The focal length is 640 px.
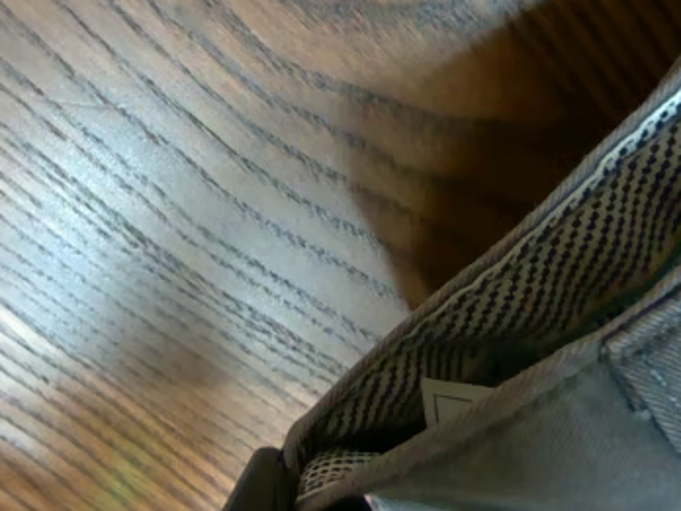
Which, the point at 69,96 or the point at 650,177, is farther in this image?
the point at 69,96

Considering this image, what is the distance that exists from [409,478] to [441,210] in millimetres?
62

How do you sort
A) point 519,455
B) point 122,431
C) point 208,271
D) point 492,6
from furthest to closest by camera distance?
1. point 122,431
2. point 208,271
3. point 492,6
4. point 519,455

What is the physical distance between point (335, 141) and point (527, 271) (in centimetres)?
4.6

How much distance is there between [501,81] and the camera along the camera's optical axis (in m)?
0.12

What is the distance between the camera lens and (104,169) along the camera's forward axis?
13.1cm

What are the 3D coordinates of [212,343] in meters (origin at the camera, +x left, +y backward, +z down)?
(0.031, -0.151, 0.021)

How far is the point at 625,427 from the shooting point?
0.09 meters

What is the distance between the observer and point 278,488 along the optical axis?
7.9cm

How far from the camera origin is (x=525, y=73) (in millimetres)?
118

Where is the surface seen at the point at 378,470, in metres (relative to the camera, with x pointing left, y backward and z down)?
(-0.005, -0.084, 0.028)

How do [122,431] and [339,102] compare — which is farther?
[122,431]

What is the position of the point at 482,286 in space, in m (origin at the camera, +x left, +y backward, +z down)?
(-0.022, -0.101, 0.005)

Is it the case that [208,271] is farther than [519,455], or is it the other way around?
[208,271]

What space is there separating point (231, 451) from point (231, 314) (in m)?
0.04

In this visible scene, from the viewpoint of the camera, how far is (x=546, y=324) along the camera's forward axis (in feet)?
0.34

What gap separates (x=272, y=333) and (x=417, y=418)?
0.183ft

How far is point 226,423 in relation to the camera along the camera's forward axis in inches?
6.42

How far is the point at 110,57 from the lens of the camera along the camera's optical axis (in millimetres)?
120

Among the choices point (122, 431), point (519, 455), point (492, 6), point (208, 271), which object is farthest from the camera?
point (122, 431)

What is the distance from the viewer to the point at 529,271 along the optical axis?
102 millimetres

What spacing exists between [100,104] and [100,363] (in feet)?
0.22

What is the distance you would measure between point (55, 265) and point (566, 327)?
11.0 centimetres
